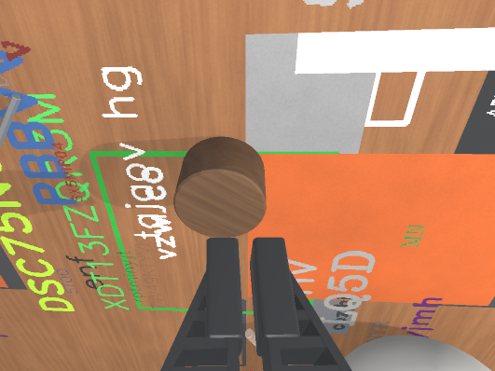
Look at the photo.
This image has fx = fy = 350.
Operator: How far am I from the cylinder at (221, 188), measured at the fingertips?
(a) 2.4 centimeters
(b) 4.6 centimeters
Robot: (a) 2.4 centimeters
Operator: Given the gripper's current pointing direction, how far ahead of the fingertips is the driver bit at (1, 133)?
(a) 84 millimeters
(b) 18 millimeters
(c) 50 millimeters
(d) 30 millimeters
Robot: (c) 50 millimeters
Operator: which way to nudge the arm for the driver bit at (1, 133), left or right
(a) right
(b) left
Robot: (b) left
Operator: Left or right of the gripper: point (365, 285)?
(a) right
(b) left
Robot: (a) right
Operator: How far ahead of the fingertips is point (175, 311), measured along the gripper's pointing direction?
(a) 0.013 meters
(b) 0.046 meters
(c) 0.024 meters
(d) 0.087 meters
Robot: (c) 0.024 meters
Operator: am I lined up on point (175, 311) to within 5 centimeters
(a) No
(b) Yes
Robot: (a) No
